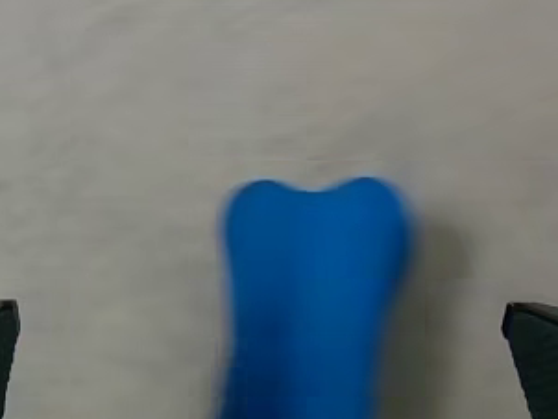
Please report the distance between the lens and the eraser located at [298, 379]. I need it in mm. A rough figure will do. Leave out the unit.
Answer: 135
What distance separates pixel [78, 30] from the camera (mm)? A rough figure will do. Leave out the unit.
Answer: 208
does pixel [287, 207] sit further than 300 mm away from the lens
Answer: No
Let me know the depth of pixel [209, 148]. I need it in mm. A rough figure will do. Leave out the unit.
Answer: 191
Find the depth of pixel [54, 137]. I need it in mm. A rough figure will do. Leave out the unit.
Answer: 197
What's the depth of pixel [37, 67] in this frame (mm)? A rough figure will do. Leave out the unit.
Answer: 205
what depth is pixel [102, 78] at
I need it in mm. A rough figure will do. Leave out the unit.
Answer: 203
